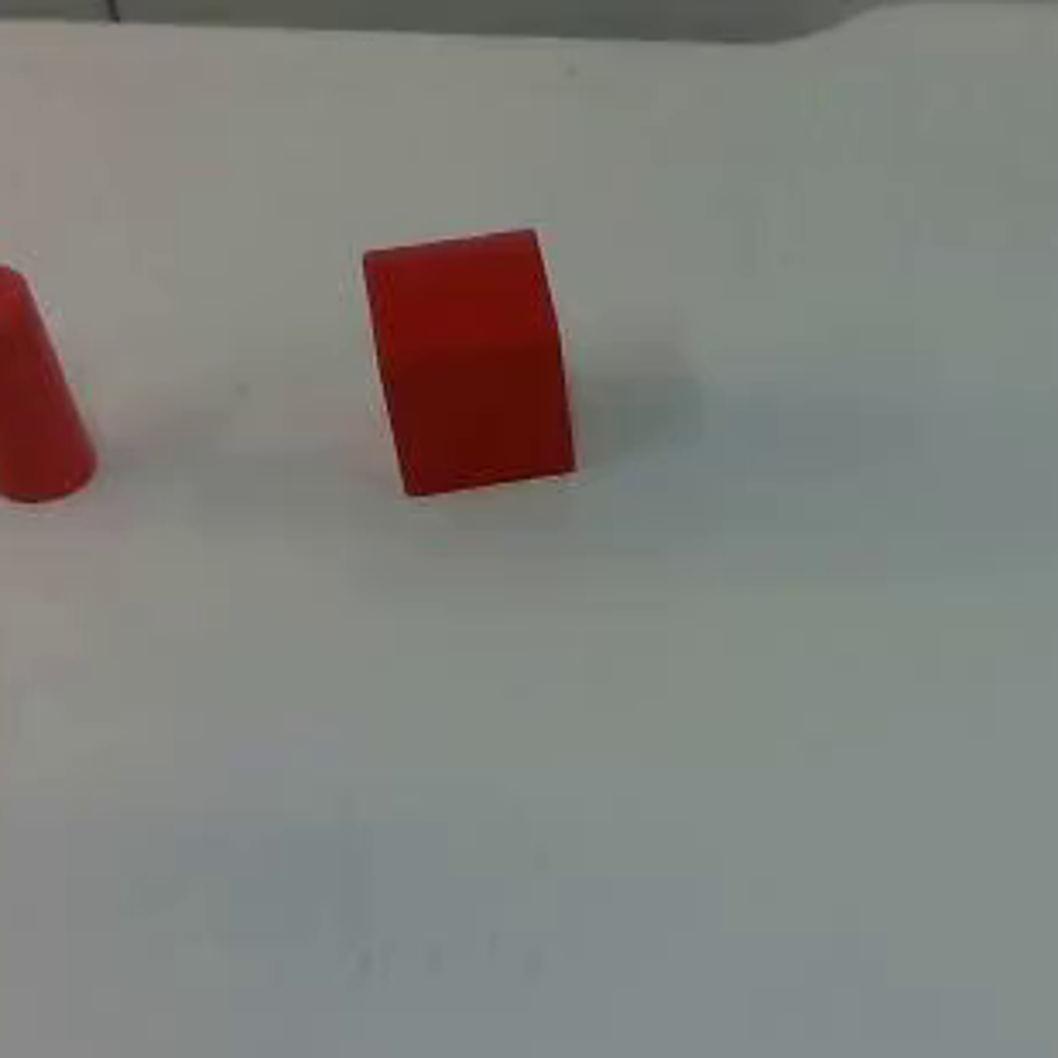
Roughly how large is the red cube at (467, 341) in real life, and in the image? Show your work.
Physical span ≈ 6.4 cm
Edges: (452, 242), (490, 482)
Span in the image = √((490 - 452)² + (482 - 242)²) = 243 px
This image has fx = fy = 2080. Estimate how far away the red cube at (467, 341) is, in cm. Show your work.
Depth = focal length · physical span / span in the image = 2080 · 6.4 / 243 = 54.8 cm
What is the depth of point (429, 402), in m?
0.551
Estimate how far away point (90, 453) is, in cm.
58.4
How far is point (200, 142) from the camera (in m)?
0.694
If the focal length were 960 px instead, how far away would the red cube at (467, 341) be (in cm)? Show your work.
Depth = focal length · physical span / span in the image = 960 · 6.4 / 243 = 25.3 cm
